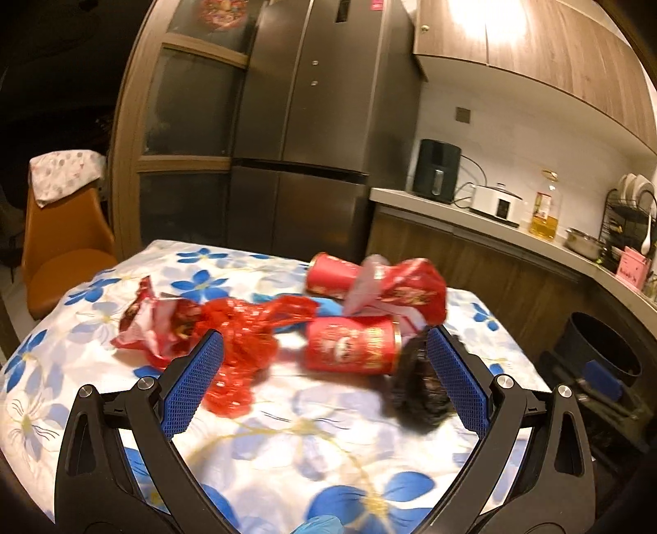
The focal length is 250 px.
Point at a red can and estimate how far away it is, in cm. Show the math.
Location: (352, 346)
Edges: (306, 345), (401, 345)
Size in the image = 401 - 306 = 95 px
Real size ≈ 8.5 cm
Depth = focal length * real size / size in the image = 250 * 8.5 / 95 = 22.4 cm
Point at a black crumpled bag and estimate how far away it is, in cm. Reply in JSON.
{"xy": [419, 382], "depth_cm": 17.8}
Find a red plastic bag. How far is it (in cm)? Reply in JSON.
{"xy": [242, 345], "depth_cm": 18.5}
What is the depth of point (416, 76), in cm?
100.9
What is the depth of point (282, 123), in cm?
91.4
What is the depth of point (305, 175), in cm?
92.0
